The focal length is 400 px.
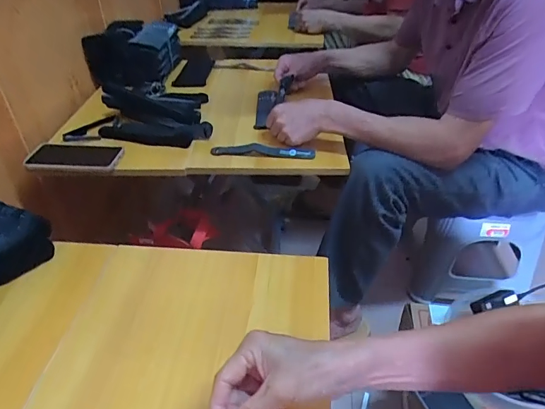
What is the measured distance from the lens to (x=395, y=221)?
747mm

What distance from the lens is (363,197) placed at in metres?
0.715

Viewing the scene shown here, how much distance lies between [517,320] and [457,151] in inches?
16.43

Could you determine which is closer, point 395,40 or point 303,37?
point 395,40

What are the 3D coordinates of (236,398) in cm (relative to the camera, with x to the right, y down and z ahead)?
(-3.1, 16.4, 34.1)

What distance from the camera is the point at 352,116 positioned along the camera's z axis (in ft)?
2.357

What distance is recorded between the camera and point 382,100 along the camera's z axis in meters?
1.164

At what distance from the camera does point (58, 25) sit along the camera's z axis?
894 millimetres

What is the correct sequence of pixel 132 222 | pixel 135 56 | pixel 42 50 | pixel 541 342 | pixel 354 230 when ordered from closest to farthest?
pixel 541 342 < pixel 354 230 < pixel 42 50 < pixel 135 56 < pixel 132 222

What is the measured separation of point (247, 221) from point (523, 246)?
755 millimetres

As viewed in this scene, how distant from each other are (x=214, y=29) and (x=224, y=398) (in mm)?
1361

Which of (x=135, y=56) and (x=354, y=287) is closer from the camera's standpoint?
(x=354, y=287)

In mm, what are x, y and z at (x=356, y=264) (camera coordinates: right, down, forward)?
(168, 120, 810)

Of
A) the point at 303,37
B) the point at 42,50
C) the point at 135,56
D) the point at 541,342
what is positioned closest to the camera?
the point at 541,342

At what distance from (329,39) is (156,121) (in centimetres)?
85.5

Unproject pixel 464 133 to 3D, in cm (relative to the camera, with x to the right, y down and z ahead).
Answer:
(32.7, -12.0, 68.4)

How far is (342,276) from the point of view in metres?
0.833

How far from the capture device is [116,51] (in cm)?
94.4

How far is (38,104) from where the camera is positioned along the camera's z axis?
32.81 inches

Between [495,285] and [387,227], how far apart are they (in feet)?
1.559

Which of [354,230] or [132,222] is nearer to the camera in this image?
[354,230]

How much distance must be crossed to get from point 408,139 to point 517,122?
10.16 inches

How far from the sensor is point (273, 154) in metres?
0.754
